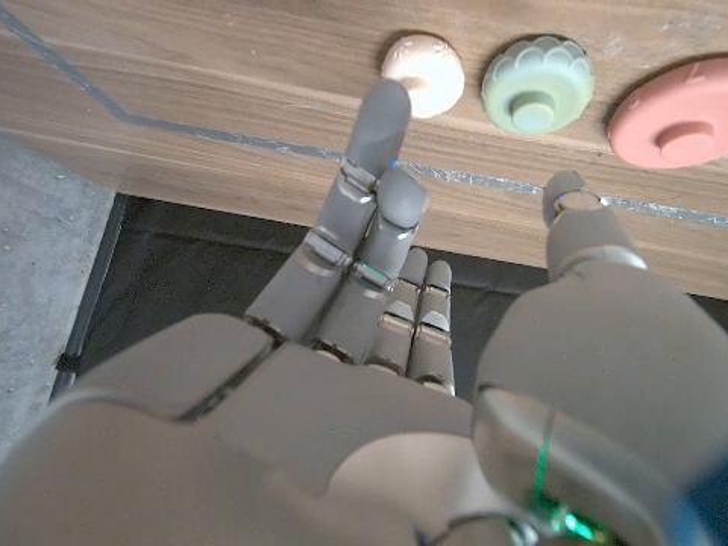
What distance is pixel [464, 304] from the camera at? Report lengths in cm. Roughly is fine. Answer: About 55 cm from the camera.
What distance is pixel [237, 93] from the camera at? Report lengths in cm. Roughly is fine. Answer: 29 cm or so.
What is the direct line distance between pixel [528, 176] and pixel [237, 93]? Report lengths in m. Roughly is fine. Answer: 0.26 m
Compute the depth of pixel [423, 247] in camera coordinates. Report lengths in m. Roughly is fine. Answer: Roughly 0.57 m from the viewpoint.
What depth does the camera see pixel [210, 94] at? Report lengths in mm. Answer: The camera is 303 mm from pixel [210, 94].
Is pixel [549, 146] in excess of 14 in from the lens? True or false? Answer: false
